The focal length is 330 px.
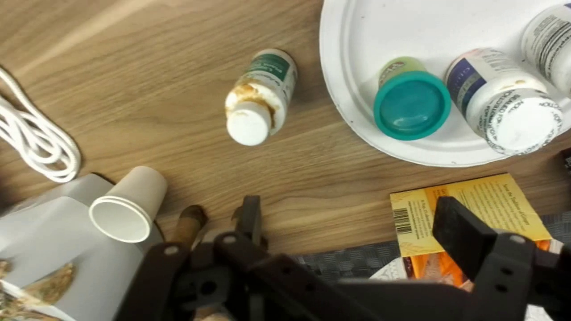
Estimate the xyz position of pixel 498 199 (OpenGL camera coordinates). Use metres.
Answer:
(0.186, -0.032, -0.289)

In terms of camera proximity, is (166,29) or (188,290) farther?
(166,29)

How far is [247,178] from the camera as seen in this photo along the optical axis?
1.185 ft

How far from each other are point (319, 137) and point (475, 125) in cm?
13.8

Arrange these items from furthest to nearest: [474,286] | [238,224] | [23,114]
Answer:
[23,114]
[238,224]
[474,286]

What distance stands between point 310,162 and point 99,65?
8.63 inches

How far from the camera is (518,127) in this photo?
0.190 meters

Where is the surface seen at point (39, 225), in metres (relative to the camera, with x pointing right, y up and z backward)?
(-0.239, -0.061, -0.317)

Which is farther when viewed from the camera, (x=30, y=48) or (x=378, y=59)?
(x=30, y=48)

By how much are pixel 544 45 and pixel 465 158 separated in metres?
0.102

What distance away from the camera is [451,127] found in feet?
0.920

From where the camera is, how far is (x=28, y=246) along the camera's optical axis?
296mm

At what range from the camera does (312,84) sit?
285 millimetres

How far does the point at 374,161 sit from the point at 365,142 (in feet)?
0.078

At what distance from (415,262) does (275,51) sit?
225 millimetres

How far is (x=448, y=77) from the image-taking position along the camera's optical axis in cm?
25.4

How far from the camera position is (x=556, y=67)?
19.5 centimetres

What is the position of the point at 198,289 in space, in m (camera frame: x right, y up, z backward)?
(-0.030, -0.043, -0.111)

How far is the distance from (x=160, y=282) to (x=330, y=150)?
0.248 m

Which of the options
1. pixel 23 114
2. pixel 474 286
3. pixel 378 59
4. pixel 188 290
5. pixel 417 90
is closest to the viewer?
pixel 474 286

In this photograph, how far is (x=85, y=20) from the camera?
27.9 cm

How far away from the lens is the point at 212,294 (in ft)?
0.377

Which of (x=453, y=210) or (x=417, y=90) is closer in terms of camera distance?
(x=453, y=210)
